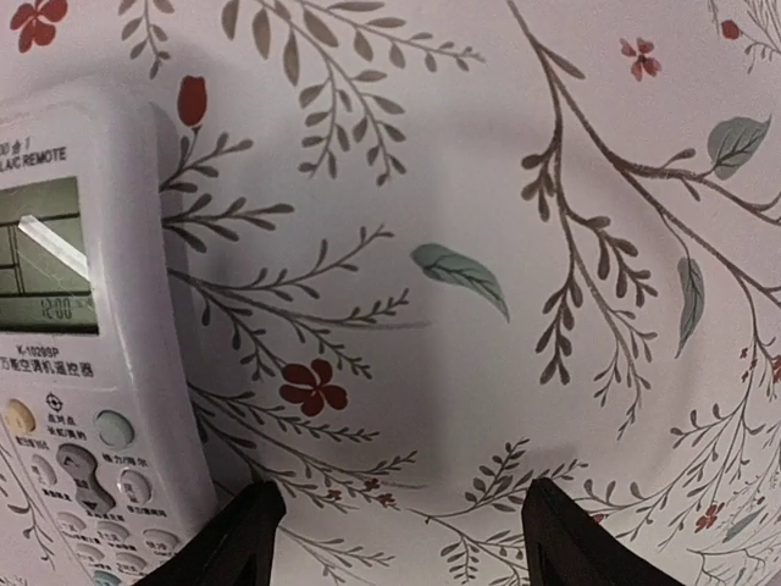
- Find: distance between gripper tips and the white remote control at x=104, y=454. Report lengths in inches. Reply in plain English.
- approx 2.7 inches
